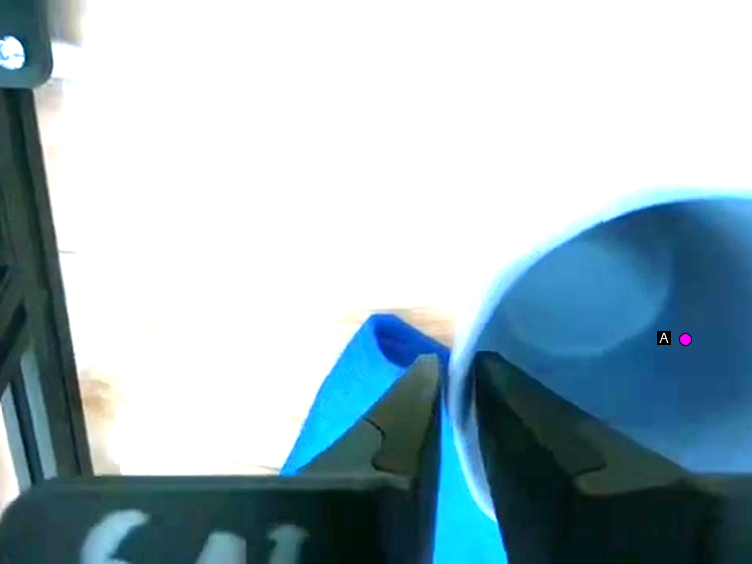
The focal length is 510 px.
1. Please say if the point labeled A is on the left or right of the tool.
right
